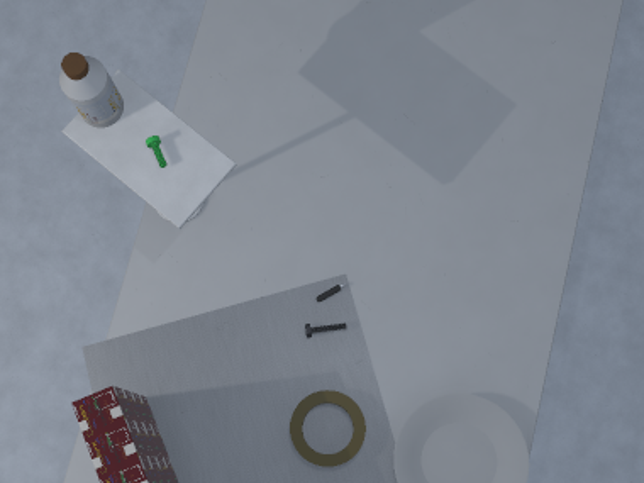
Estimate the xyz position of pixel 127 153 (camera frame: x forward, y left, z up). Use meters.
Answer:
(1.143, 0.257, 0.116)

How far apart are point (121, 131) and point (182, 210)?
0.457 feet

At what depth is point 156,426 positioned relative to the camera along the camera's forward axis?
1.276 metres

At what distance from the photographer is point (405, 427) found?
1253 millimetres

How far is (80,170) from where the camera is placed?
2082 millimetres

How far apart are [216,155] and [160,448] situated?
1.427ft

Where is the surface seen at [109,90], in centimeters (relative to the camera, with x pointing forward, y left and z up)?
(108.9, 26.7, 18.9)

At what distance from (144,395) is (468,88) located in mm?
706

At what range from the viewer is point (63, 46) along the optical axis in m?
2.164

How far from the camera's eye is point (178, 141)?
114.6 centimetres

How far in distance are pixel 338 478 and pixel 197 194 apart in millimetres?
473

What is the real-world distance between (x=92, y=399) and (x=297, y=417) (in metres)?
0.315

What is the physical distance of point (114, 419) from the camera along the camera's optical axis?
3.554 feet

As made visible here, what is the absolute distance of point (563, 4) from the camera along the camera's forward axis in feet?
4.736

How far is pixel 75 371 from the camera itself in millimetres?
1960

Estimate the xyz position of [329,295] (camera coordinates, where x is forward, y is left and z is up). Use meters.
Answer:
(1.319, -0.012, -0.083)

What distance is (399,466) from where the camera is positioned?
1.240 meters
